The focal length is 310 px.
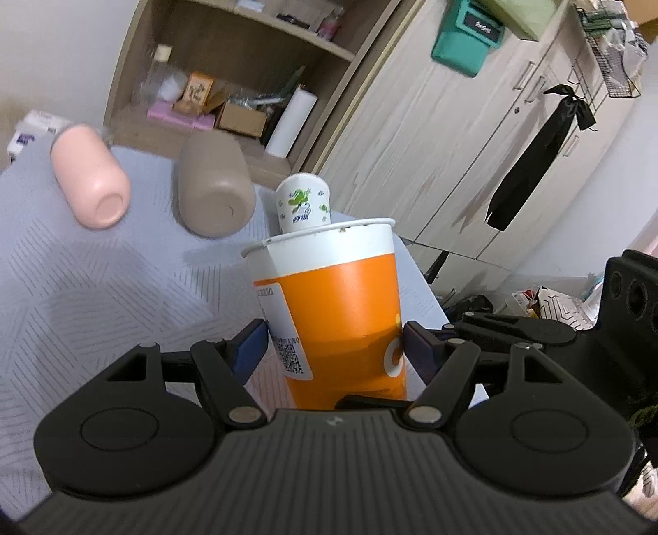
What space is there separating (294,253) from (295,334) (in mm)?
35

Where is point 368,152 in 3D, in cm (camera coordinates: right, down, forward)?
(8.0, -23.0, 66.6)

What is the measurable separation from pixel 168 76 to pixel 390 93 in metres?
0.571

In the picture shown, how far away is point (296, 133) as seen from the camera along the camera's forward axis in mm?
717

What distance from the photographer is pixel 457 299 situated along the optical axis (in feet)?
4.240

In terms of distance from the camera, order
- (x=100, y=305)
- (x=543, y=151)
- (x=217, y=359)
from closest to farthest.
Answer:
1. (x=217, y=359)
2. (x=100, y=305)
3. (x=543, y=151)

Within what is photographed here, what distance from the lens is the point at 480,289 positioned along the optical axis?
130.1 cm

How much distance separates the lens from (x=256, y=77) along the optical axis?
2.536 ft

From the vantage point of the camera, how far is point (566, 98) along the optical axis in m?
0.560

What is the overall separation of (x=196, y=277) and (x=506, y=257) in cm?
129.0

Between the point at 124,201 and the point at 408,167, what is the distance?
0.646m

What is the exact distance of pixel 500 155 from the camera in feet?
2.493

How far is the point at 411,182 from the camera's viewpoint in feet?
2.483

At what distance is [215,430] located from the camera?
2.12 inches

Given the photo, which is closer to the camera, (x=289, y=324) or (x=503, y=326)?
(x=289, y=324)

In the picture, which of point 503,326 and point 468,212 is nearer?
point 503,326

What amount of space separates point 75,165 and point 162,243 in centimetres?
11.1

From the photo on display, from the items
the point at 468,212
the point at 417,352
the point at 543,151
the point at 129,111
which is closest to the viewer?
the point at 417,352

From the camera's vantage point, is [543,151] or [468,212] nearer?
[543,151]

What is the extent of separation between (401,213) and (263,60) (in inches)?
23.41

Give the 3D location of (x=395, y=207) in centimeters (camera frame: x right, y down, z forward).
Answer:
(16.5, -12.5, 79.9)

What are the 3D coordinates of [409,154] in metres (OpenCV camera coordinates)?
(0.184, -0.240, 0.694)

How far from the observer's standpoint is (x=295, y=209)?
31.9cm
